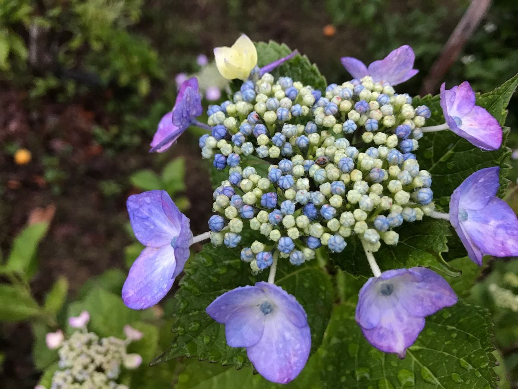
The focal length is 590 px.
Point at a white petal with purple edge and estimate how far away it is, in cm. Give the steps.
Location: (280, 349)
Edges: (272, 381), (289, 319)
Apparent size = √((289 - 272)² + (381 - 319)²) = 64 px
Physical size ≈ 1.5 cm
Distance from the camera = focal length × physical size / apparent size = 590 × 1.5 / 64 = 13.8 cm
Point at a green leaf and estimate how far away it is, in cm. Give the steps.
Location: (226, 278)
Edges: (173, 317), (329, 282)
Apparent size = √((329 - 173)² + (317 - 282)²) = 160 px
Physical size ≈ 4.3 cm
Distance from the camera = focal length × physical size / apparent size = 590 × 4.3 / 160 = 15.9 cm
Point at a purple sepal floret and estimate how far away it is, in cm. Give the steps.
Location: (157, 249)
Edges: (147, 307), (163, 190)
Apparent size = √((163 - 147)² + (307 - 190)²) = 118 px
Physical size ≈ 3.1 cm
Distance from the camera = focal length × physical size / apparent size = 590 × 3.1 / 118 = 15.5 cm
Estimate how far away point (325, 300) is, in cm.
17.2
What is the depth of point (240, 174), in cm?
15.3
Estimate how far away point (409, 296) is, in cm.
14.1
